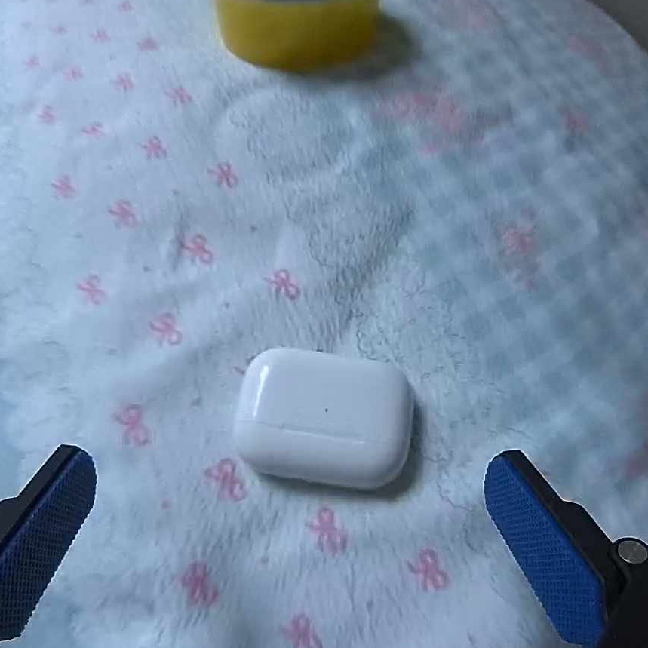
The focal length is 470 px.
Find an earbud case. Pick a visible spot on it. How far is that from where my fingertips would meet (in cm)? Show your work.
Where the fingertips would meet: pixel (292, 440), depth: about 13.1 cm
Earbud case: pixel (324, 417), depth: about 13.7 cm
Ahead = object depth - fingertip depth = 13.7 - 13.1 = 0.6 cm
Right of the fingertips: about 1.0 cm
Down from the fingertips: about -0.5 cm
Distance = sqrt(ahead^2 + right^2 + down^2) = sqrt(0.6^2 + 1.0^2 + (-0.5)^2) = 1.3 cm
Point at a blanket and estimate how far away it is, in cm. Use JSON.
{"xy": [368, 221], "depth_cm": 17.8}
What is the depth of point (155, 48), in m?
0.219
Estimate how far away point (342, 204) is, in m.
0.181
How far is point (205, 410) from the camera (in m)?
0.150
